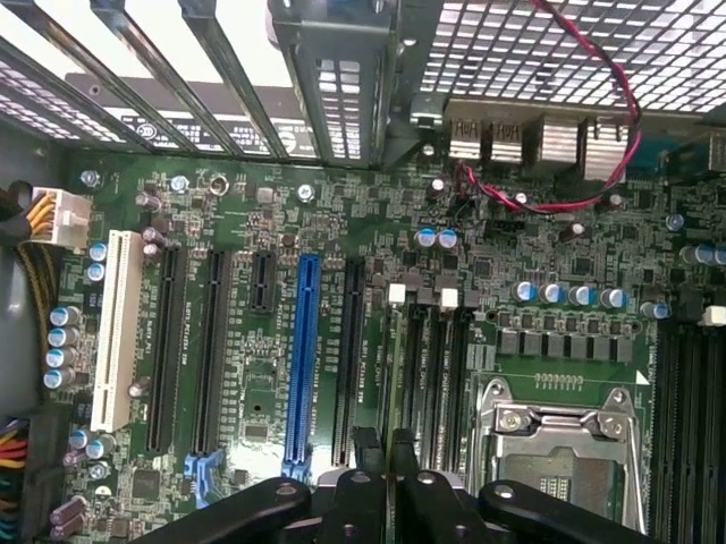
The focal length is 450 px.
the green main board seen at x=262, y=374 observed depth: 8.0 inches
depth of the spot at x=403, y=159: 8.1 inches
camera-to-spot at x=475, y=105 distance: 6.9 inches
depth reading for the spot at x=184, y=305: 8.0 inches
the spot at x=480, y=57 depth estimate: 5.6 inches
viewer distance to the spot at x=606, y=461: 7.8 inches
